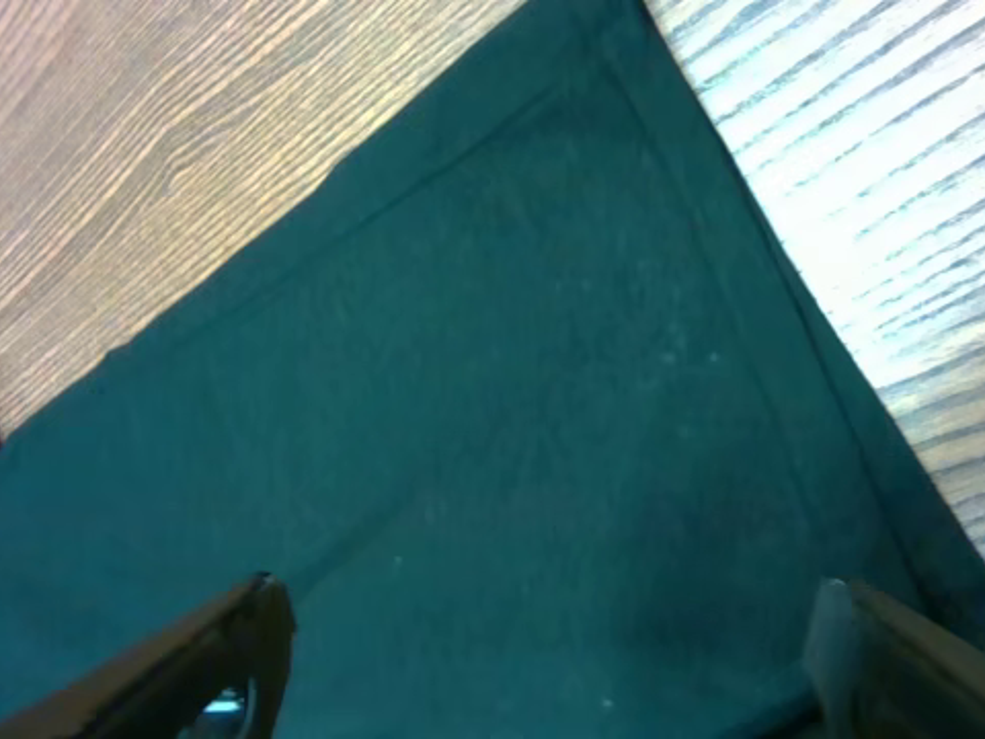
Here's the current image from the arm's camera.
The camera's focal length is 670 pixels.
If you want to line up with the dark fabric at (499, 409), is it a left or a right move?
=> Left
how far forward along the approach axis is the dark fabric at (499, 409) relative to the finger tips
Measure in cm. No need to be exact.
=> Roughly 14 centimeters
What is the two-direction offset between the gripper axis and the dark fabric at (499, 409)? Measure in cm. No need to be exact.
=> Left by 2 centimeters, down by 4 centimeters
